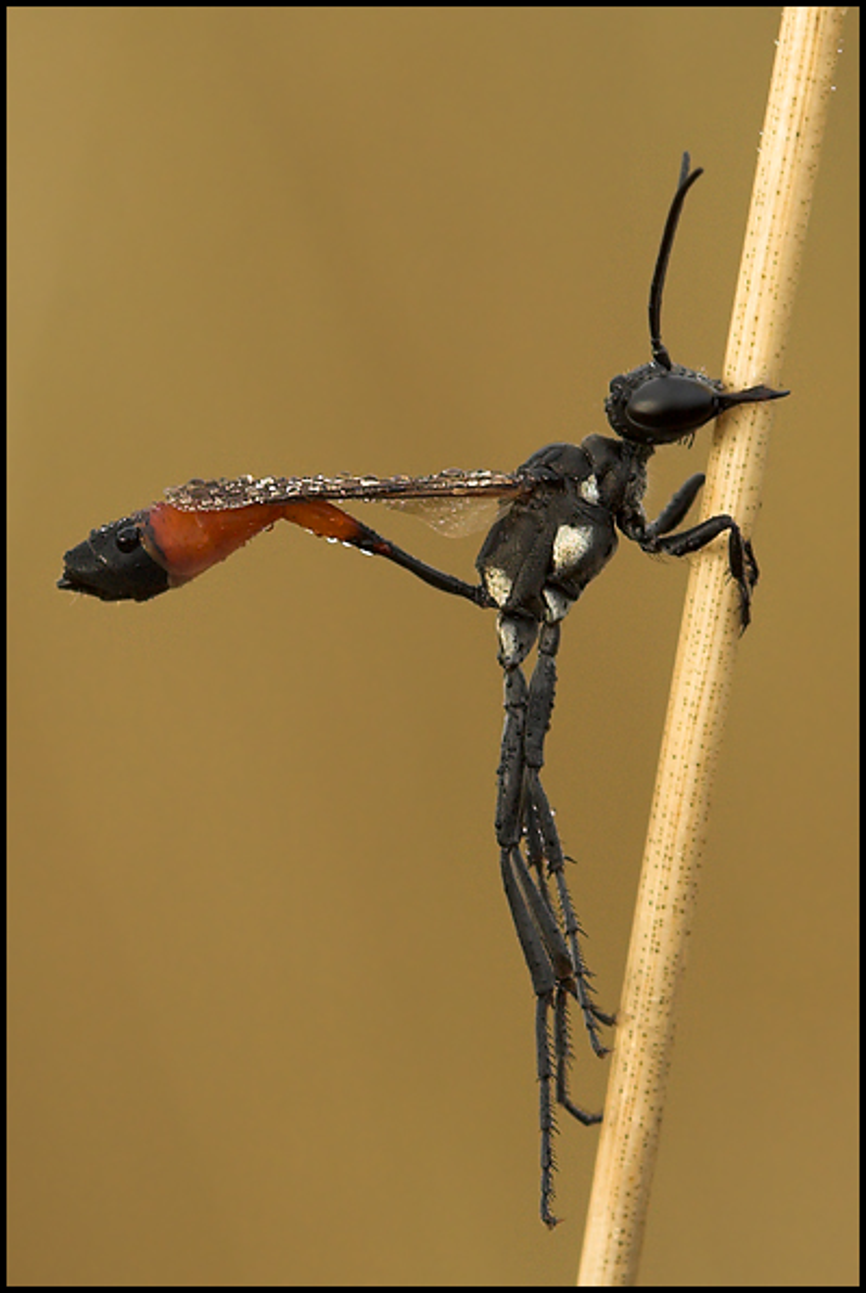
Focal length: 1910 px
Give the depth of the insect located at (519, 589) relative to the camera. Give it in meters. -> 0.039 meters
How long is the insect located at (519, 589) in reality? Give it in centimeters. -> 2.2 centimeters
